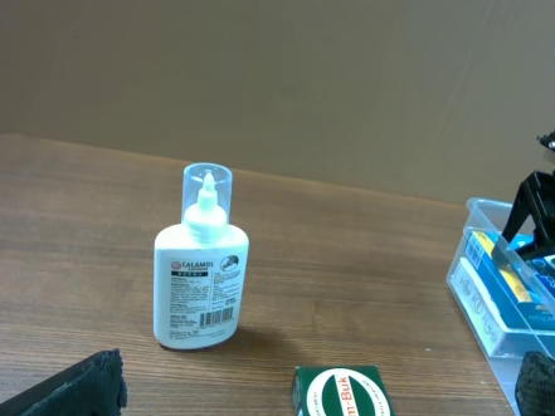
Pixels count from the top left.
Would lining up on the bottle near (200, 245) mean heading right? Nope.
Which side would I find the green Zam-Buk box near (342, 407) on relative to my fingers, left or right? The green Zam-Buk box near (342, 407)? right.
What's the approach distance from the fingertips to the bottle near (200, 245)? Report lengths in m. Approx. 0.159 meters.
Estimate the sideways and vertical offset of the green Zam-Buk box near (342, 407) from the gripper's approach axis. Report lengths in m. The gripper should go 0.014 meters to the right and 0.148 meters down.
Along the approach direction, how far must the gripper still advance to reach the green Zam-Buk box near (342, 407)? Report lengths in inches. Something like 4.5 inches.
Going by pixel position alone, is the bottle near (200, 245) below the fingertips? Nope.
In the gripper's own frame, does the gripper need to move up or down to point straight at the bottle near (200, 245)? For pointing at the bottle near (200, 245), the required vertical shift in the end effector's frame is down.
